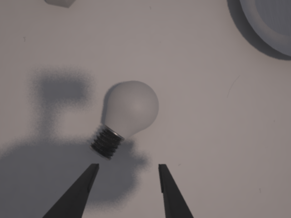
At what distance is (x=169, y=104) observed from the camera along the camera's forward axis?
223mm

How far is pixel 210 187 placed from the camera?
225 millimetres

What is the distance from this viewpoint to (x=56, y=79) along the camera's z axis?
0.204m

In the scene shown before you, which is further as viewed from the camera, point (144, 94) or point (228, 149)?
point (228, 149)

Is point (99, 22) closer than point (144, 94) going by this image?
No

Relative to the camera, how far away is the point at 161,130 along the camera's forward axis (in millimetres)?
219

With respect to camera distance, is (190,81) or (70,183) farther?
(190,81)

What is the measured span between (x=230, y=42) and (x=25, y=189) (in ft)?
0.969

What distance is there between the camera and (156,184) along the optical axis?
8.42 inches

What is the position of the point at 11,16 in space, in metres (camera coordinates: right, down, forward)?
(-0.145, -0.100, 0.200)

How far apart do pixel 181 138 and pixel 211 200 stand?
83 mm

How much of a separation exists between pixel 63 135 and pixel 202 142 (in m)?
0.161

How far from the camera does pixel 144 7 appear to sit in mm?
227

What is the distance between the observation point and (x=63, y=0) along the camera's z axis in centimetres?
19.8

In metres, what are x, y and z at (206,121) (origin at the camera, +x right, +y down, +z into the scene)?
(0.075, 0.016, 0.230)

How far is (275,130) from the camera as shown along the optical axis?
0.246 metres

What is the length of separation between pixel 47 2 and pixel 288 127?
0.338 m

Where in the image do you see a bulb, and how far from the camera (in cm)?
(126, 116), 16.6 cm
